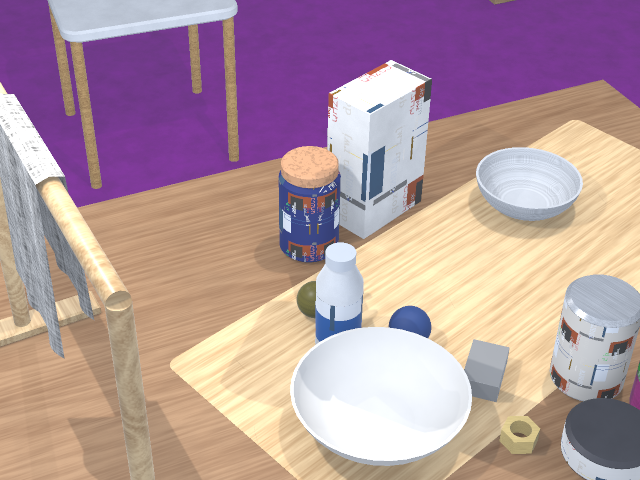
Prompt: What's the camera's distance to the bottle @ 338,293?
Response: 1047 mm.

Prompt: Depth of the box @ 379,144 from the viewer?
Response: 1188 mm.

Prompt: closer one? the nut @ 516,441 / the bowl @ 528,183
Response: The nut.

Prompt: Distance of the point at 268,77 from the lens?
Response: 3292 mm.

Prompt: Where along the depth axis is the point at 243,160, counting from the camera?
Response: 2942 mm.

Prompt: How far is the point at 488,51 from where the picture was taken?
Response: 3439 mm.

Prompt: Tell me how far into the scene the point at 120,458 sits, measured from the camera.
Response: 997 mm.

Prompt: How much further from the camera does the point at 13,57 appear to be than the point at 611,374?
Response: 2334 mm.

